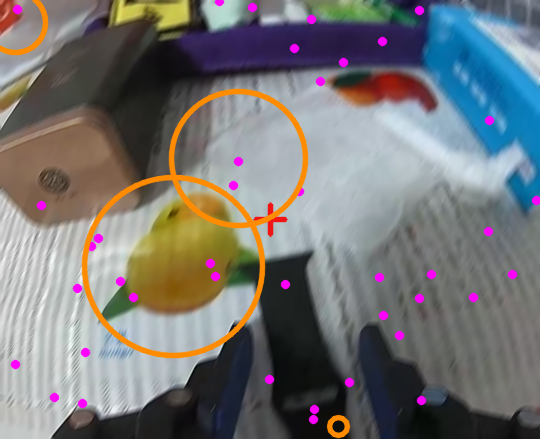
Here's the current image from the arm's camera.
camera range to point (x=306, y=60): 22.2 centimetres.
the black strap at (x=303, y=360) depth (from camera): 11.6 centimetres.
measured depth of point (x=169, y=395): 7.4 centimetres.
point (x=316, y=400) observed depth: 10.7 centimetres.
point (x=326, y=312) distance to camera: 12.7 centimetres.
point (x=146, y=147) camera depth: 17.3 centimetres.
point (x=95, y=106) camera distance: 12.4 centimetres.
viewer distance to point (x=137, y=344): 12.4 centimetres.
